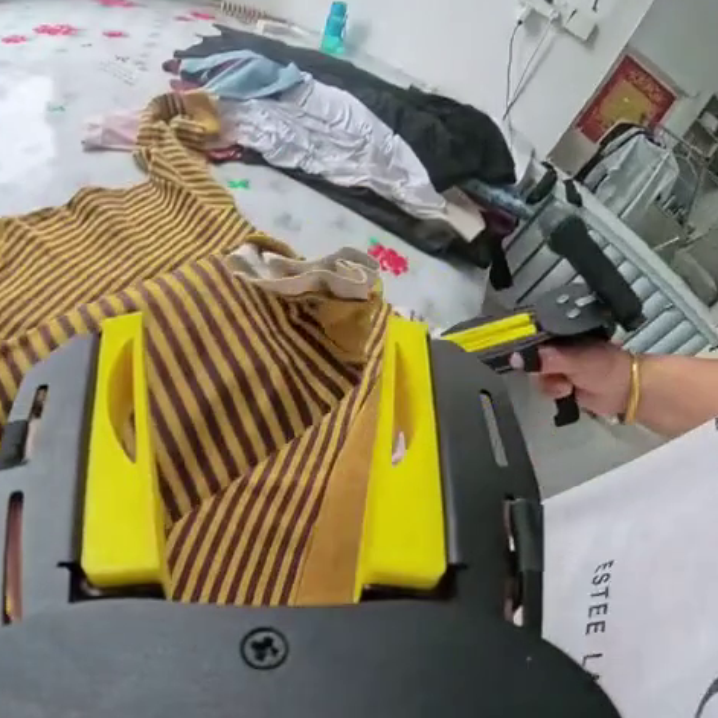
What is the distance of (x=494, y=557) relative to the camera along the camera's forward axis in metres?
0.072

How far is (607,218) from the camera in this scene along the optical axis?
186.2cm

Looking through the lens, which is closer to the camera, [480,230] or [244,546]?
[244,546]

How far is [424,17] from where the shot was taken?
1471 mm

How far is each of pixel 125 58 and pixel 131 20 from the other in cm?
47.0

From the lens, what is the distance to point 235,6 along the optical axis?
1587 mm

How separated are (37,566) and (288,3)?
7.496 feet

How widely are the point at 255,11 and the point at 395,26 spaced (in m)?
0.708

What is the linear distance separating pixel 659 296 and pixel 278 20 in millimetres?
2251

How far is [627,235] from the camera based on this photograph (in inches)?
75.24

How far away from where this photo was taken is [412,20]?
1.494 meters

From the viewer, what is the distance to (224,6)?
1.577 meters

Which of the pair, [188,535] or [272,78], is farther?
[272,78]

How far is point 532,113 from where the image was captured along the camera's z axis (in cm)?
161.6

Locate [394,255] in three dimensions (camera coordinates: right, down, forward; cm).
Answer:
(6.8, -19.1, 78.6)

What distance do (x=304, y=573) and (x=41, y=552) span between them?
0.356 meters

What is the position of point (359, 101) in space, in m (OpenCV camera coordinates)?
(0.019, -0.577, 0.865)

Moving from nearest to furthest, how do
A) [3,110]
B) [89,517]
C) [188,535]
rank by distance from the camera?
[89,517], [188,535], [3,110]

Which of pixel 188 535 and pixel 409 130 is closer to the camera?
pixel 188 535

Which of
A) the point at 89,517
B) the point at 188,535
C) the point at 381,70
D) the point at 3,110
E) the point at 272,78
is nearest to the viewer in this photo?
the point at 89,517

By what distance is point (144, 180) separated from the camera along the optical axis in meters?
0.598

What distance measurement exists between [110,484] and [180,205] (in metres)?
0.612

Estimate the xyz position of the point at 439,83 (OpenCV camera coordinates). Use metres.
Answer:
(0.406, -1.197, 1.658)
